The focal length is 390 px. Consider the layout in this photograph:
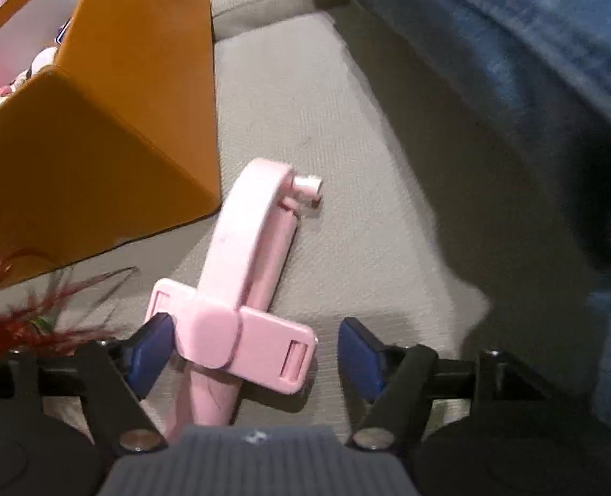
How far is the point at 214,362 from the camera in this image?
0.138 metres

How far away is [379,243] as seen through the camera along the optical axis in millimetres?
190

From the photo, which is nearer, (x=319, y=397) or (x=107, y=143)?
(x=107, y=143)

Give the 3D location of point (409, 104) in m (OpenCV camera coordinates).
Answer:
(0.060, -0.080, 0.210)

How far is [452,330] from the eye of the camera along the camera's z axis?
166 mm

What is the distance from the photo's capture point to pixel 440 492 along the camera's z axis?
0.047m

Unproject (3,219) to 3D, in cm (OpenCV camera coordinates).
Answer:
(-16.8, -1.4, 17.6)

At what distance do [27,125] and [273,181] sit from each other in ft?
0.350

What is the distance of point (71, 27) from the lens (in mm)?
120

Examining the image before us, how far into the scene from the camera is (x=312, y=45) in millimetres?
255

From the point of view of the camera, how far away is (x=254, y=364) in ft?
0.459

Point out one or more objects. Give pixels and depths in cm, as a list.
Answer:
- pink phone holder (244, 255): 14.3 cm

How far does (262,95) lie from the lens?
250 mm

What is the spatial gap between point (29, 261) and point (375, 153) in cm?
23.6

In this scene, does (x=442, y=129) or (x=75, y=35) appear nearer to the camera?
(x=75, y=35)

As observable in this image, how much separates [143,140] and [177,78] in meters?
0.069

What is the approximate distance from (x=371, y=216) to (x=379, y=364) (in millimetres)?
109

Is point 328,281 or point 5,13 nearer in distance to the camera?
point 328,281
